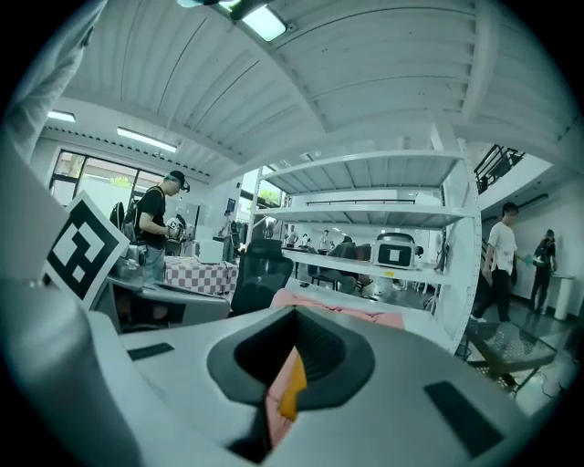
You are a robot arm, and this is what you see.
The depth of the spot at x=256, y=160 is 248.0 cm.
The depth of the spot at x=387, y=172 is 102.5 cm.
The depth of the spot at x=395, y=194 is 464.8 cm.
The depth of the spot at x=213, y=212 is 384.1 cm.
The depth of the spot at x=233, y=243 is 368.1 cm.
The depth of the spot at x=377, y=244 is 93.5 cm.
